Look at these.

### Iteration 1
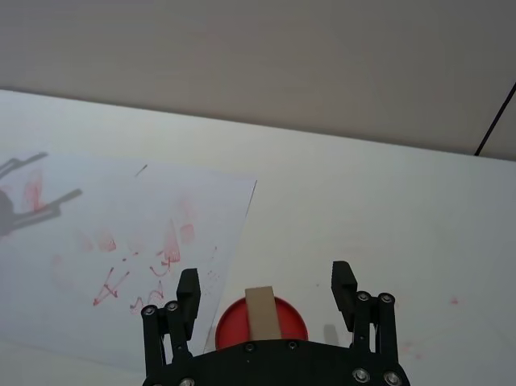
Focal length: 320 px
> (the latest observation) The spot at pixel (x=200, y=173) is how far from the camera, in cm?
35cm

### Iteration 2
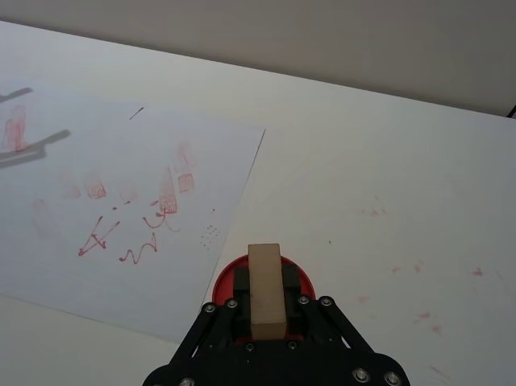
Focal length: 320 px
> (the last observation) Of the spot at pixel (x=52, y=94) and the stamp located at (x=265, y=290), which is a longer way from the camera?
the spot at pixel (x=52, y=94)
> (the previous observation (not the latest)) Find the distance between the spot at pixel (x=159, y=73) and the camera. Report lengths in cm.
41cm
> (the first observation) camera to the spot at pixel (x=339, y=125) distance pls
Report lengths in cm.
42cm
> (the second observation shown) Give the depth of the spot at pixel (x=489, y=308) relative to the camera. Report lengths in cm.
21cm
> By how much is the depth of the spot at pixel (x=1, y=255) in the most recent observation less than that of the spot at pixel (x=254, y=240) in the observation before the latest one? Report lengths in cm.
7cm
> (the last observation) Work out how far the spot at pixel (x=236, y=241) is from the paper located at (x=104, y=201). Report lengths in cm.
11cm
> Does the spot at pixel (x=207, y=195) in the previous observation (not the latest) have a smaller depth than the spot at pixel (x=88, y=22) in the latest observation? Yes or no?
yes
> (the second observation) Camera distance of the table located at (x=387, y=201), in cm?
26cm
